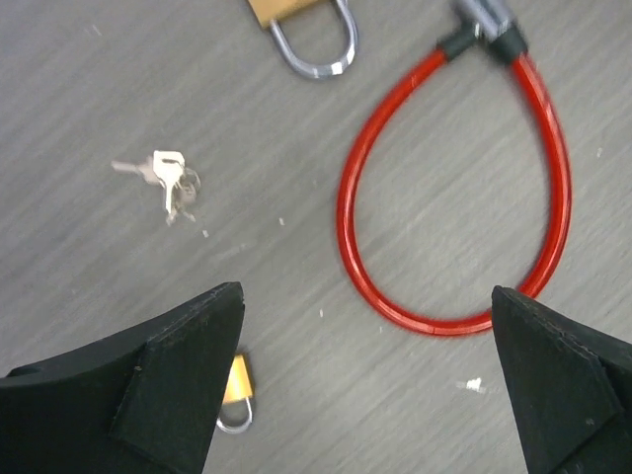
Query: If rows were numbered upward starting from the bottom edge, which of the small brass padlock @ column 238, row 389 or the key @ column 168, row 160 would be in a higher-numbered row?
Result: the key
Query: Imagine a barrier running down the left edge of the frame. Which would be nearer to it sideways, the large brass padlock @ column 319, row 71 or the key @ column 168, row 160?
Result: the key
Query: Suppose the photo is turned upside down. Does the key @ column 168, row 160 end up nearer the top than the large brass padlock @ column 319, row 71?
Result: yes
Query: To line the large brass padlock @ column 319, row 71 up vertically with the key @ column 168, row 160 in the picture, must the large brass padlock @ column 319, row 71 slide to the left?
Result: yes
